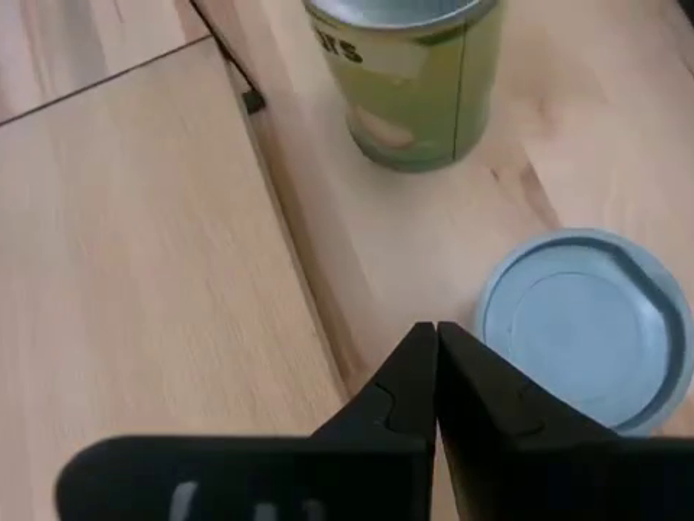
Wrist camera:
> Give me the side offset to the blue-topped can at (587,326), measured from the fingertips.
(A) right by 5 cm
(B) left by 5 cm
(A)
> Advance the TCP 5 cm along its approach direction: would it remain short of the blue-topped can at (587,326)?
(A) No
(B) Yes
(A)
